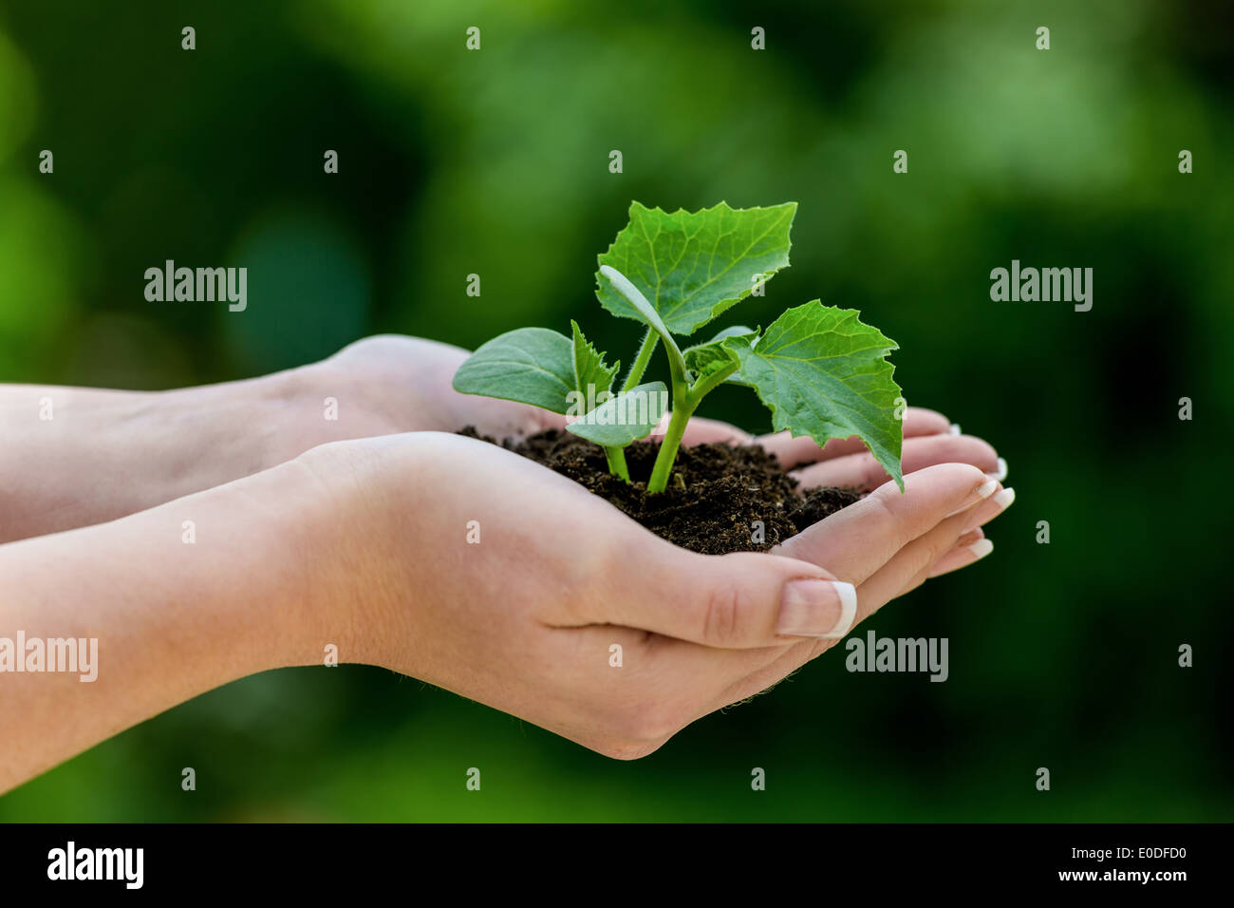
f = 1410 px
[request] how long the pile of dark soil is? I need it in meters.
[reply] 0.098m
[request] At what distance from the camera does the pile of dark soil appear? I need it in meters.
[reply] 0.341m
[request] how big is the green leaf at 695,261 lengthwise
I need it in meters.
[reply] 0.051m
[request] Distance of the green sprout at 683,299 relative to the green leaf at 695,261? I need it in meters.
[reply] 0.010m
[request] Need depth of the green sprout from the camera. I need it in meters.
[reply] 0.351m
